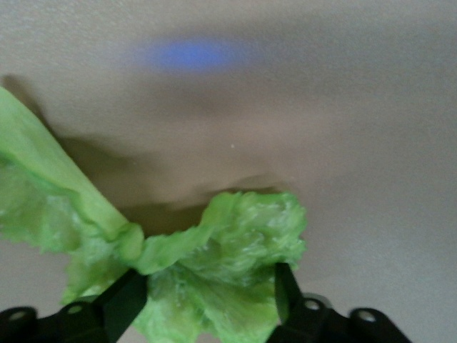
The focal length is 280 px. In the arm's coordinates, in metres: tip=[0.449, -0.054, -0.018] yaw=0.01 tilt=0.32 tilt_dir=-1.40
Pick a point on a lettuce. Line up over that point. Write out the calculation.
Lettuce: at (210, 271)
Where the gripper would land: (212, 273)
Gap right in the image ≈ -0.001 m
Gap up in the image ≈ 0.028 m
Image right, in the arm's axes = (cos(yaw), sin(yaw)) = (cos(0.01), sin(0.01)) = (1.000, 0.010)
Image up, in the arm's axes = (-sin(yaw), cos(yaw)) = (-0.010, 1.000)
Move = gap right × image right + gap up × image up = -0.001 × (1.000, 0.010) + 0.028 × (-0.010, 1.000) = (-0.001, 0.028) m
Target = tip + move = (0.449, -0.054) + (-0.001, 0.028) = (0.448, -0.026) m
Distance to move = √((-0.001)² + 0.028²) = 0.028 m
Already lined up (within 0.02 m)? 0.028 ≥ 0.02, so no
